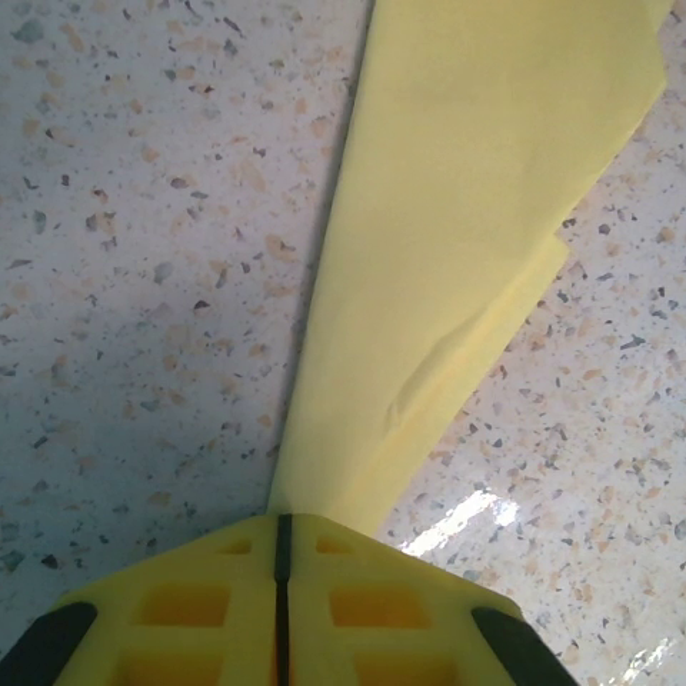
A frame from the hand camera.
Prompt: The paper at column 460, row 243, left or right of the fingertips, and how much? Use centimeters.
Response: 3.1 centimeters to the right

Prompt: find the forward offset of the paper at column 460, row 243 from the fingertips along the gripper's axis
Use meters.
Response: 0.029 meters

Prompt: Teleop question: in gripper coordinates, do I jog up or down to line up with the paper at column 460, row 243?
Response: up

